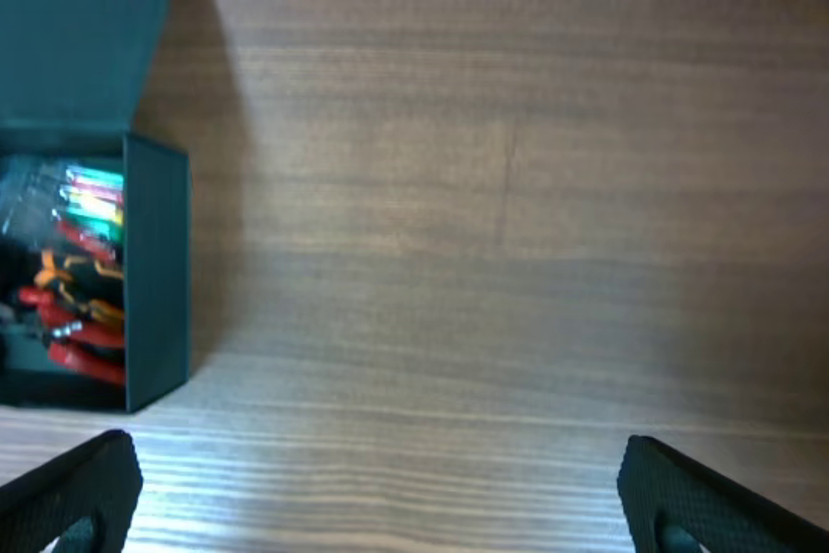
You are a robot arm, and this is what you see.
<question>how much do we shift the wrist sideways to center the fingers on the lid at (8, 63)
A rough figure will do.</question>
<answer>Left by 25 cm</answer>
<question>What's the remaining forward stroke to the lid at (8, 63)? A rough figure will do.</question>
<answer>~28 cm</answer>
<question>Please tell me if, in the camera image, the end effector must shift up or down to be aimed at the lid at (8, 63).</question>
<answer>Up</answer>
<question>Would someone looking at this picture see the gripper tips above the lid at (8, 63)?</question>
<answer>No</answer>
